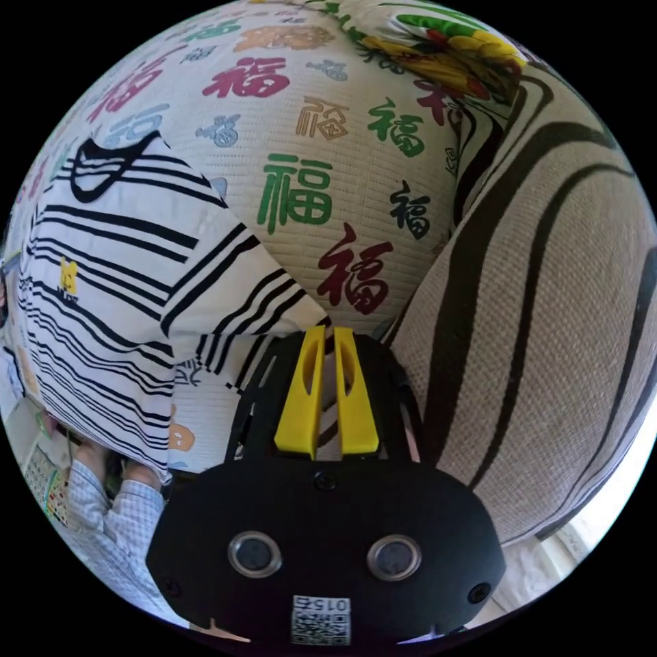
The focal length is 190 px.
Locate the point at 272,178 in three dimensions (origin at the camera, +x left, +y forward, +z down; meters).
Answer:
(0.066, 0.177, -0.181)

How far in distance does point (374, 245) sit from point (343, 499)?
26.6 cm

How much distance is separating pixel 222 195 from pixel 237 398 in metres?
0.264

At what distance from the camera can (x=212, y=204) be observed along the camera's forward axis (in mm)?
167

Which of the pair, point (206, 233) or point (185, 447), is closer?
point (206, 233)

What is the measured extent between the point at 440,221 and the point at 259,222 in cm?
27.3

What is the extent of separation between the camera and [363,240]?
0.772ft

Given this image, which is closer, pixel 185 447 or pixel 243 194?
pixel 243 194

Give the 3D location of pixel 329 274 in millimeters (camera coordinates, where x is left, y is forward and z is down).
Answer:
(-1, 240, -76)

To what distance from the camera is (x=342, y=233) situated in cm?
22.5

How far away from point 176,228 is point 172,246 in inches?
0.84

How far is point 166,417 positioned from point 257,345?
21.1 centimetres

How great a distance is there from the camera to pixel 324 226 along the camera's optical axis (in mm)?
216

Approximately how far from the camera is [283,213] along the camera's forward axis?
197 mm

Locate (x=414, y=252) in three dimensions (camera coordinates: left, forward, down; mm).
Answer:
(-130, 261, -123)

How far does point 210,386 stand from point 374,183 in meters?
0.363

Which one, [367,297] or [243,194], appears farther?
[367,297]

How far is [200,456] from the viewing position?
0.281 m

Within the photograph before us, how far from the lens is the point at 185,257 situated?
174 mm

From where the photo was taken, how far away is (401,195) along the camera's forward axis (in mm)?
223

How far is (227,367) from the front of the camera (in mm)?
241
